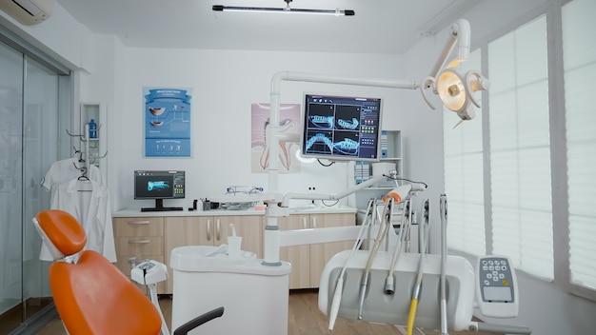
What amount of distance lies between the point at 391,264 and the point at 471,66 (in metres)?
2.50

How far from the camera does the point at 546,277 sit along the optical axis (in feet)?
7.93

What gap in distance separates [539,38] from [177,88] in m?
3.44

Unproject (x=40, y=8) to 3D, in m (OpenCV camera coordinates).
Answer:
(-1.31, -0.81, 1.89)

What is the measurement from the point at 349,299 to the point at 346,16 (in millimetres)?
2834

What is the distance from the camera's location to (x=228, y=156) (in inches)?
167

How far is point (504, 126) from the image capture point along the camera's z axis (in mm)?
2783

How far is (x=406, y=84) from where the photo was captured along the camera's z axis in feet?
5.83

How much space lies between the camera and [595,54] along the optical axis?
2.04m

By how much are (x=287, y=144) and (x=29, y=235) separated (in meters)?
2.59

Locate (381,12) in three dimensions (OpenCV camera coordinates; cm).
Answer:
(76, -141, 337)

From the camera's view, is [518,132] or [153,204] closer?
[518,132]

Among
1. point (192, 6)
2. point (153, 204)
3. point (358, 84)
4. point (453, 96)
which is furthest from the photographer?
point (153, 204)

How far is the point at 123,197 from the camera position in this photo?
4.06 m

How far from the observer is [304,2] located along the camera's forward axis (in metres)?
3.15

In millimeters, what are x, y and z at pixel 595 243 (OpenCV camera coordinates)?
(1644, 418, 2047)

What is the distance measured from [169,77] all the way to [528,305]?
3.98 metres

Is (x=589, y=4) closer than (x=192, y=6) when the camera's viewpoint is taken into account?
Yes

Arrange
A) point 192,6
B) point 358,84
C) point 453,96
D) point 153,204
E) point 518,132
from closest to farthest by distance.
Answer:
1. point 453,96
2. point 358,84
3. point 518,132
4. point 192,6
5. point 153,204

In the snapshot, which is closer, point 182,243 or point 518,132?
point 518,132

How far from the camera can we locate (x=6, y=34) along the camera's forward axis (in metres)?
2.67

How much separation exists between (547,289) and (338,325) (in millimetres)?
1506

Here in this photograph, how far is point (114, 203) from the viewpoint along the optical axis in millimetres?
3844
